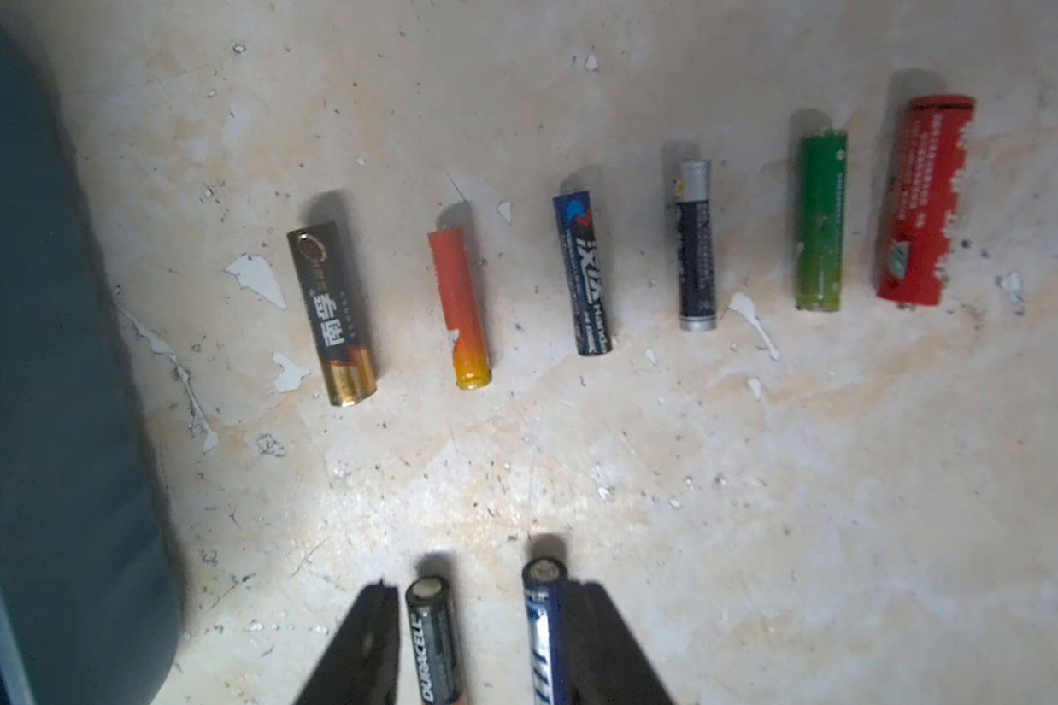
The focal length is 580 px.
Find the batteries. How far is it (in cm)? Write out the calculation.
Pixel: (586, 273)
Endpoints: (570, 193), (595, 354)
Span in pixels = √((595 - 570)² + (354 - 193)²) = 163 px
Actual span ≈ 4.1 cm
Distance = focal length · actual span / span in pixels = 580 · 4.1 / 163 = 14.6 cm
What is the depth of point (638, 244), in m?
0.160
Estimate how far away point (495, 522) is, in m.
0.177
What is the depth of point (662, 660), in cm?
17.6
